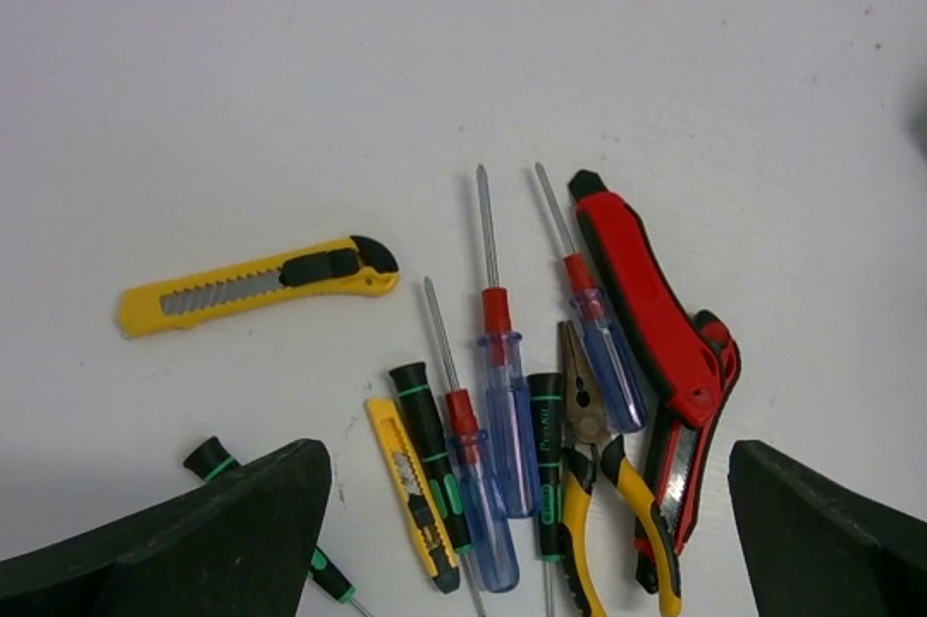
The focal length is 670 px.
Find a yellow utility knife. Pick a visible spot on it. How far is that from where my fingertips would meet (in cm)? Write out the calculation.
Where the fingertips would meet: pixel (526, 454), depth ≈ 14.9 cm
Yellow utility knife: pixel (351, 263), depth ≈ 32.6 cm
Ahead = object depth - fingertip depth = 32.6 - 14.9 = 17.7 cm
Right of the fingertips ≈ -9.2 cm
Down from the fingertips ≈ -7.3 cm
Straight-line distance = sqrt(ahead^2 + right^2 + down^2) = sqrt(17.7^2 + (-9.2)^2 + (-7.3)^2) = 21.2 cm
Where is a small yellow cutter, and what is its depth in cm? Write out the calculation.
Position in the image: (423, 521)
Edges: (377, 398), (450, 591)
Size in pixels = sqrt((450 - 377)^2 + (591 - 398)^2) = 206 px
True size ≈ 10.0 cm
Distance = focal length * true size / size in pixels = 670 * 10.0 / 206 = 32.5 cm
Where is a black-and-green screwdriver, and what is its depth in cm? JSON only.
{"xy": [210, 458], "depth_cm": 29.4}
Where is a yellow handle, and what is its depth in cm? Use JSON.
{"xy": [580, 470], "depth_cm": 34.9}
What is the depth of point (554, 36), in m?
0.40
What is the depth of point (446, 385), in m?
0.34
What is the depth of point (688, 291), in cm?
39.9
